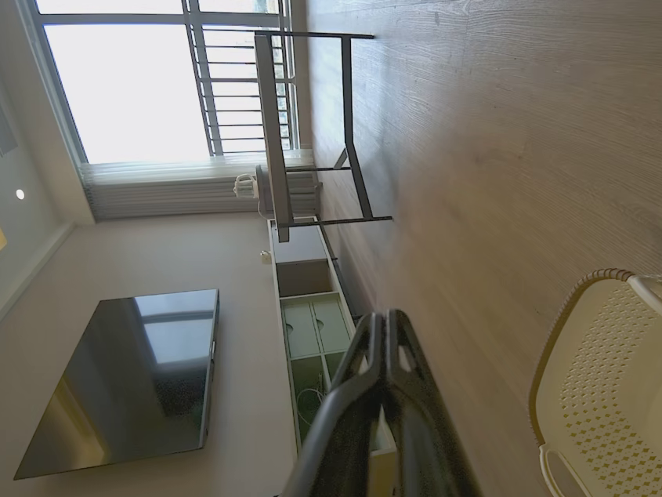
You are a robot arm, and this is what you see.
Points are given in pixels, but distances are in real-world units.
What's the straight distance from point (549, 286) over to point (314, 288)? No need to be exact.

about 1.9 m

As seen in the photo, which lies farther from the camera: point (443, 251) or point (256, 226)?

point (256, 226)

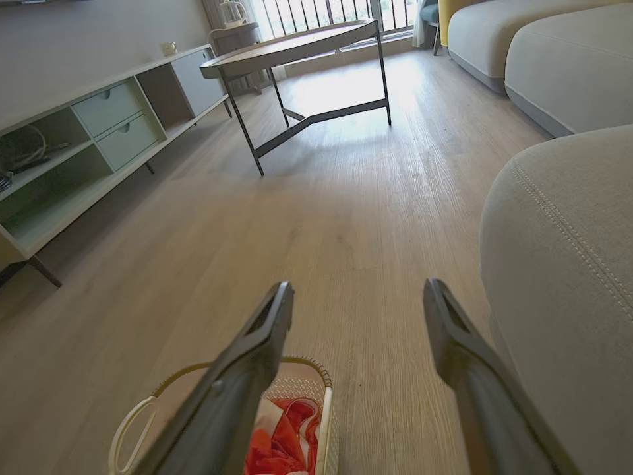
What's the straight distance from point (84, 160) over to point (299, 181)? No need to be exact.

about 0.9 m

As seen in the photo, which lies farther from the camera: point (84, 160) or point (211, 33)?

point (211, 33)

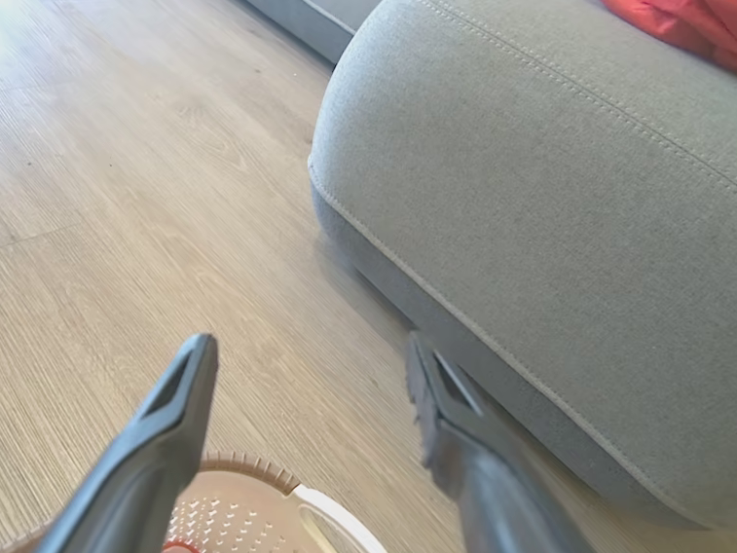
What's the straight distance from point (92, 115) over to point (609, 464)? No need to be exact.

about 0.8 m

As seen in the photo, which lies farther from the camera: point (682, 344) or point (92, 115)?

point (92, 115)

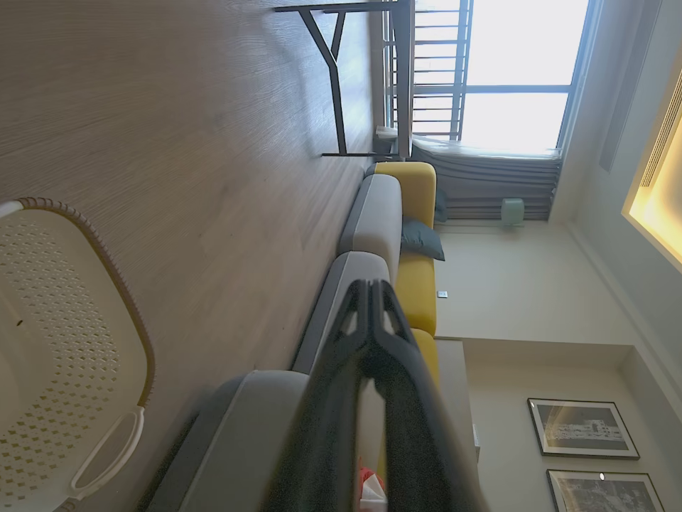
What's the straight distance from point (651, 195) over to point (14, 379)? No need to be exact.

about 3.6 m

As seen in the photo, which lies farther from the camera: point (14, 379) or point (332, 65)?

point (332, 65)

